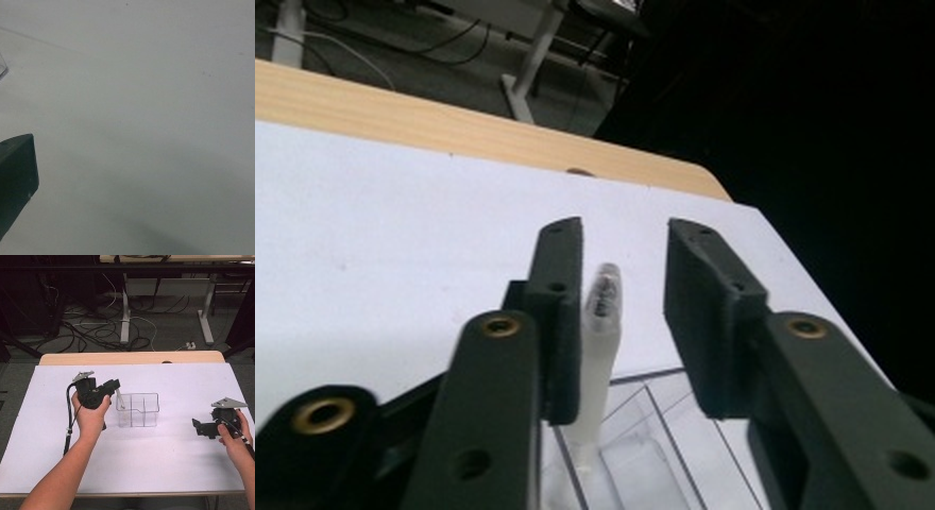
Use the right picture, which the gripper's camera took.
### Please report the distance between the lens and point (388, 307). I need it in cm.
23.6

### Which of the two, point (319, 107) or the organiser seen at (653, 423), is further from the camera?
point (319, 107)

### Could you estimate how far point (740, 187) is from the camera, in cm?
122.4

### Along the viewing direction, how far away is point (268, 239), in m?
0.228

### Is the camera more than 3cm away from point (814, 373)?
yes

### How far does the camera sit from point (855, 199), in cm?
103.8

